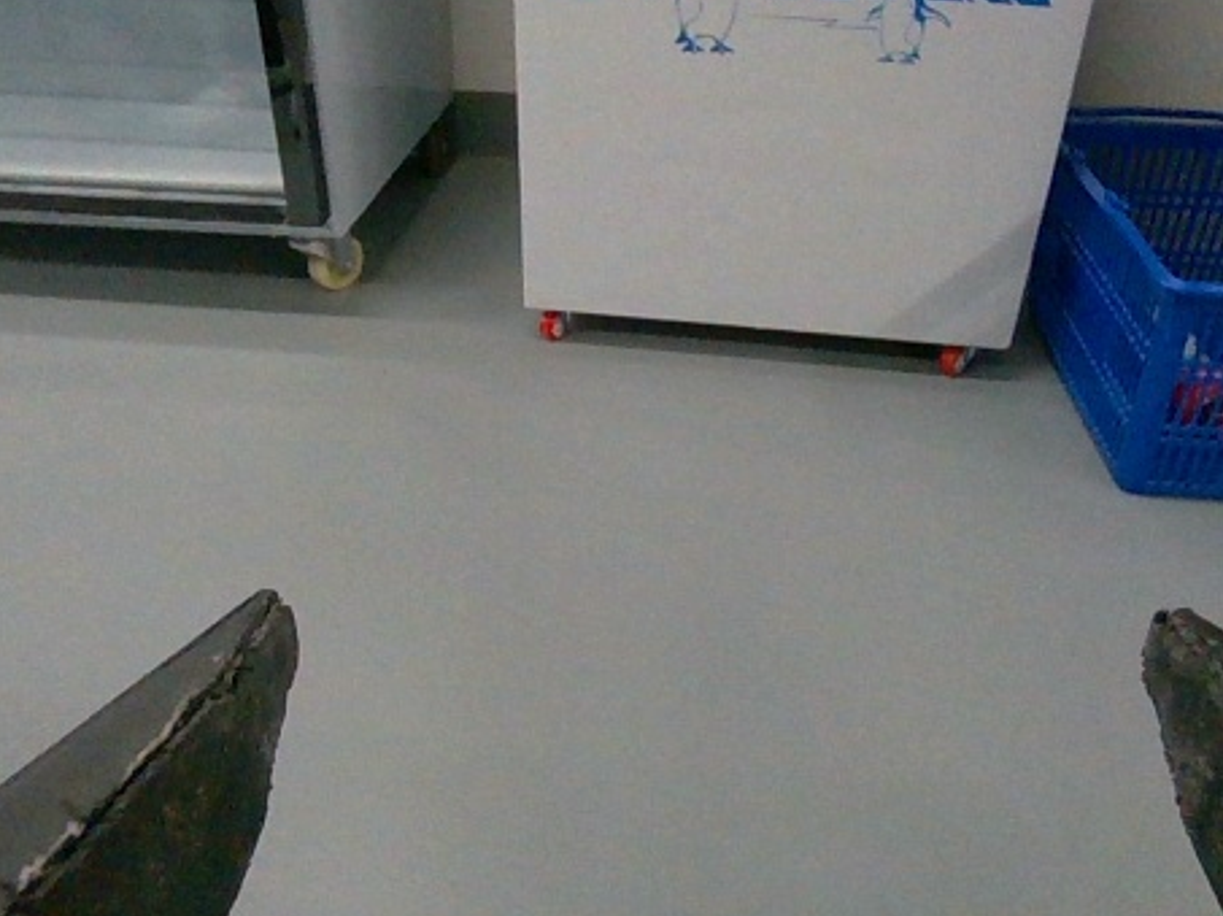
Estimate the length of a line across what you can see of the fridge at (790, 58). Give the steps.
Physical size ≈ 49.5 cm
Edge pixels: (519, 58), (1078, 58)
Size in pixels = 1078 − 519 = 559 px
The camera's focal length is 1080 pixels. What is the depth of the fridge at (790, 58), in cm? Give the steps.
Distance from the camera = focal length × physical size / size in pixels = 1080 × 49.5 / 559 = 95.6 cm
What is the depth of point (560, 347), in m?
1.142
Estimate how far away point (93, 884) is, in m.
0.068
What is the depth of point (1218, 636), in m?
0.091
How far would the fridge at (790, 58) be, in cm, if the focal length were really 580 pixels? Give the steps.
Distance from the camera = focal length × physical size / size in pixels = 580 × 49.5 / 559 = 51.4 cm
